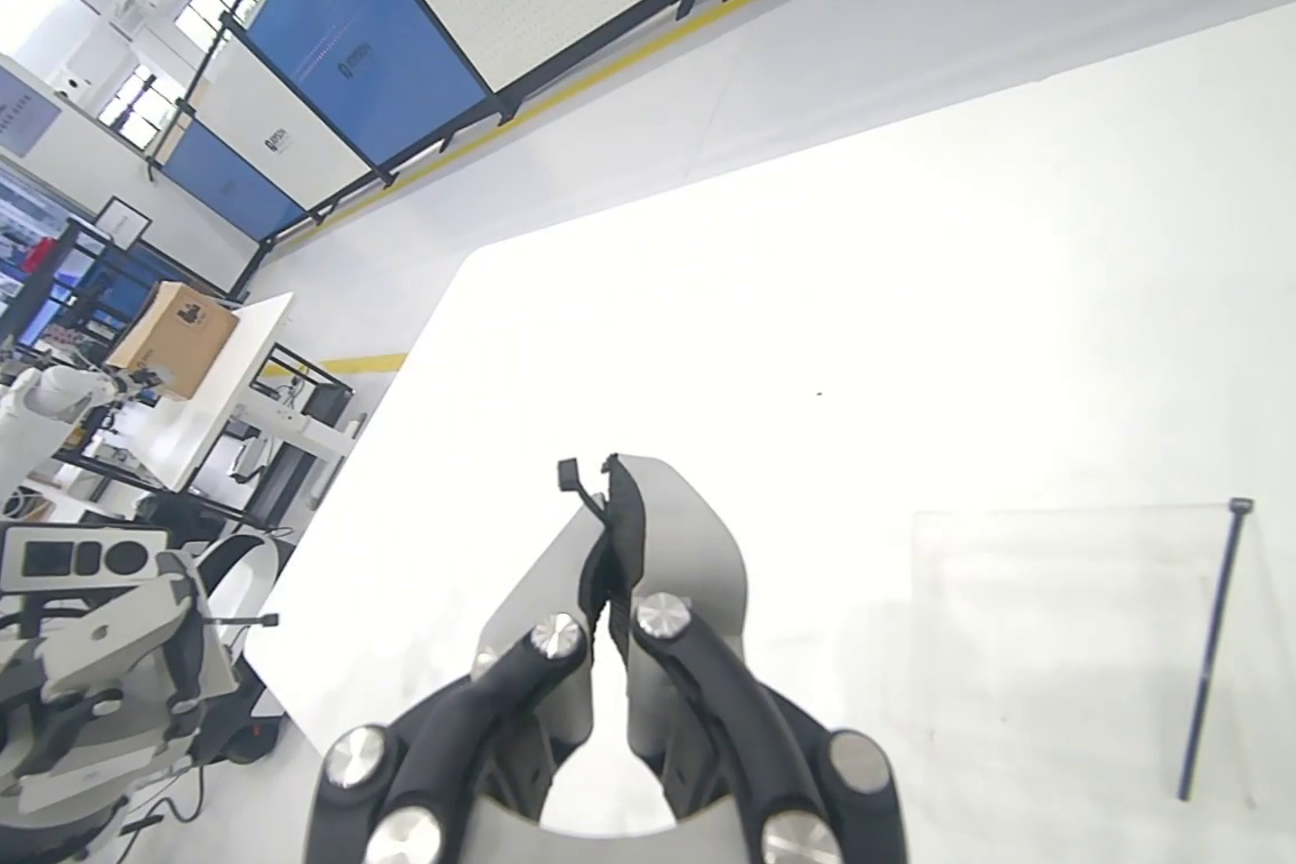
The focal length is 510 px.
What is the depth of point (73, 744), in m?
0.188
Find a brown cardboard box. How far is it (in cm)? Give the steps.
Pixel: (183, 328)
Edges: (153, 372), (201, 293)
Size in the image = sqrt((201 - 153)^2 + (372 - 293)^2) = 92 px
Physical size: about 30.9 cm
Depth = focal length * physical size / size in the image = 510 * 30.9 / 92 = 171.3 cm
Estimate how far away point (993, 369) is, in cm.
26.1
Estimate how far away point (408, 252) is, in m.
2.811
